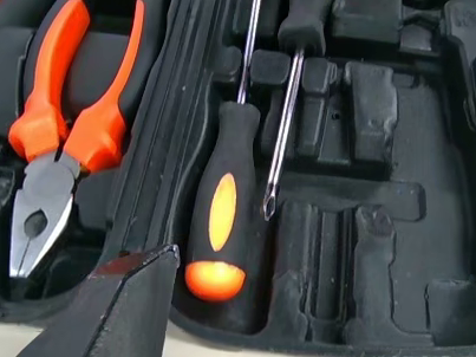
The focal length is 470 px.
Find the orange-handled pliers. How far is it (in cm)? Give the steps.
Pixel: (91, 148)
Endpoints: (23, 108), (121, 143)
Apparent span = sqrt((121 - 23)^2 + (143 - 108)^2) = 104 px
Real span ≈ 4.0 cm
Distance = focal length * real span / apparent span = 470 * 4.0 / 104 = 18.1 cm
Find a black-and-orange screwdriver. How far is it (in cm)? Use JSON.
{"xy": [217, 242], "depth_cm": 16.2}
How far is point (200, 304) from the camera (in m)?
0.159
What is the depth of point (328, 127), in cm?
20.1
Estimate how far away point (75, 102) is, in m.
0.194
